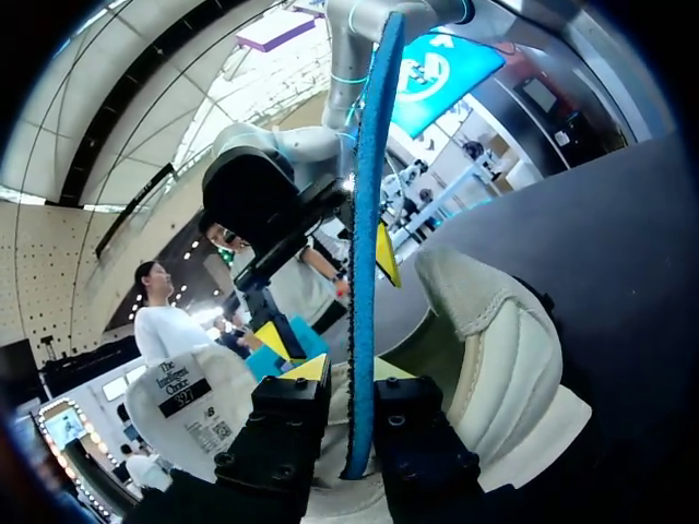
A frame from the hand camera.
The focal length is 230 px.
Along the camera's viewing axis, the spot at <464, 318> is 2.9in out.
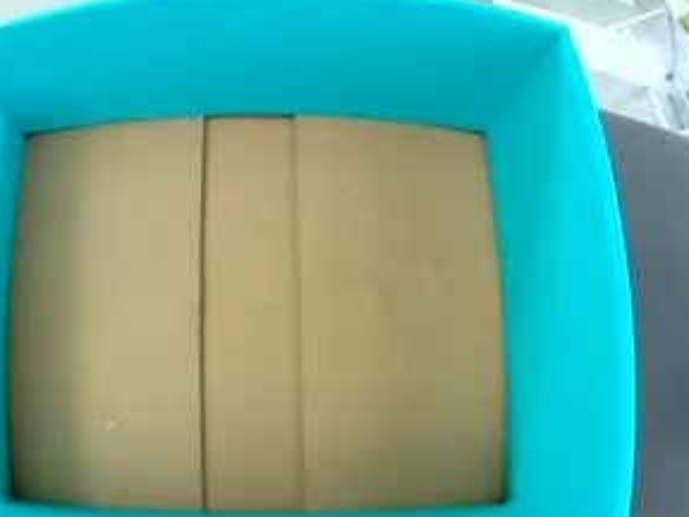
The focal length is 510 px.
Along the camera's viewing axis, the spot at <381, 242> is 13.9in out.
